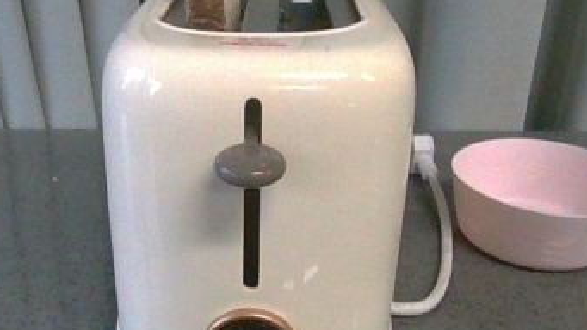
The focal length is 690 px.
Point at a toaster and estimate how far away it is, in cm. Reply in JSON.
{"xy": [260, 136], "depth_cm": 24.7}
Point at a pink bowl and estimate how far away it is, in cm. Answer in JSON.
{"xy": [517, 188], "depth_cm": 48.8}
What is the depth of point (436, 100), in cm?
63.2
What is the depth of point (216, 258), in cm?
27.0
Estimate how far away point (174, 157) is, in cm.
25.5
